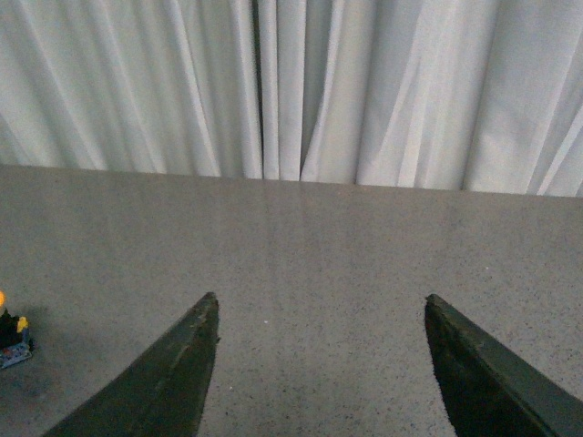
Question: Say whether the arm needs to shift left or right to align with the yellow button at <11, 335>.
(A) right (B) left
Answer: (B)

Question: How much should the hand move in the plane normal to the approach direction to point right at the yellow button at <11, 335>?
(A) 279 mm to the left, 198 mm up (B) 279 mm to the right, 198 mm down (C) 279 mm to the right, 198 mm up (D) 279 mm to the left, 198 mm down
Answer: (D)

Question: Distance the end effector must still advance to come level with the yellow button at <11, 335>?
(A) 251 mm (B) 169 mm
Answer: (B)

